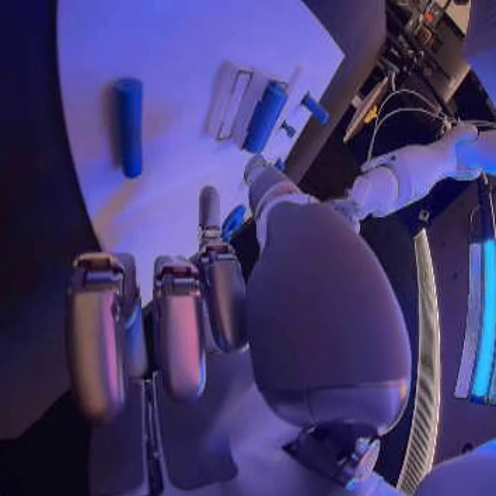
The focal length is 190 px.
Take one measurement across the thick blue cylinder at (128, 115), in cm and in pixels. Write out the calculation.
True size ~ 4.9 cm
Edges: (128, 79), (128, 177)
Apparent size = 177 - 79 = 98 px
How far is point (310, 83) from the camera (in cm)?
23.7
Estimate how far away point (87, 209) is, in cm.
10.7
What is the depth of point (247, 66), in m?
0.138
